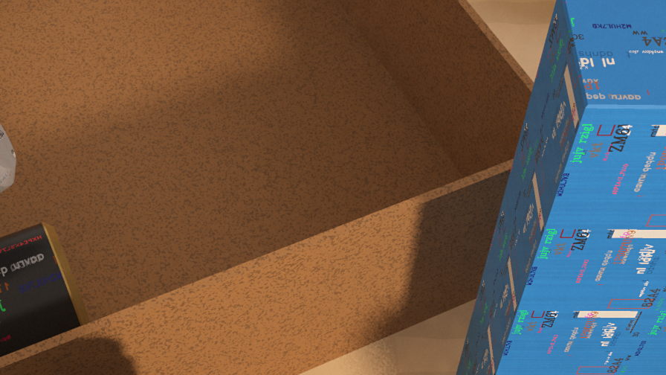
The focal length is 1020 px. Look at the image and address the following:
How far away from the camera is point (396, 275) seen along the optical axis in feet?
1.703

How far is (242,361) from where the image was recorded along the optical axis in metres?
0.513

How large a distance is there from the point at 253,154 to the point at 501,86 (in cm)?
17.2

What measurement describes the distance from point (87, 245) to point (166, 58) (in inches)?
6.16

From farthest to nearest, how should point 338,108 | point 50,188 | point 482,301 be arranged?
point 338,108 → point 50,188 → point 482,301

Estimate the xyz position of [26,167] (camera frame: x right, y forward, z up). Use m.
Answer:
(-0.189, 0.630, 0.012)

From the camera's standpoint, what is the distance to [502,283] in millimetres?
414

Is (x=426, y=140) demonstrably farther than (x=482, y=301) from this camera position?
Yes

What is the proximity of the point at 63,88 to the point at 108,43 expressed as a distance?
48mm

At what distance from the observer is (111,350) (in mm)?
448

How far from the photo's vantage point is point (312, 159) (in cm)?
64.0

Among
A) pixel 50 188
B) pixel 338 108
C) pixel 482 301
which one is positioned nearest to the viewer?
pixel 482 301

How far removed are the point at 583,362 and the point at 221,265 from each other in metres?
0.242

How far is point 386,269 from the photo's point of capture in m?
0.509

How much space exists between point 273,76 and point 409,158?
0.365 feet

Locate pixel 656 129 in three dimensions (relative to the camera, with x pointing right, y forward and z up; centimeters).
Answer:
(9.6, 30.1, 1.7)

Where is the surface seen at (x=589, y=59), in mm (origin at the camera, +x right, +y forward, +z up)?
(77, 305, 38)

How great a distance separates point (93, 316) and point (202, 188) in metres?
0.105

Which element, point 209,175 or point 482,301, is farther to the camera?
point 209,175

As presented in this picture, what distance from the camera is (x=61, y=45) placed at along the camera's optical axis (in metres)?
0.695

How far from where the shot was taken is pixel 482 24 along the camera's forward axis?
55.0 cm

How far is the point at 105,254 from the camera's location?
59.3cm
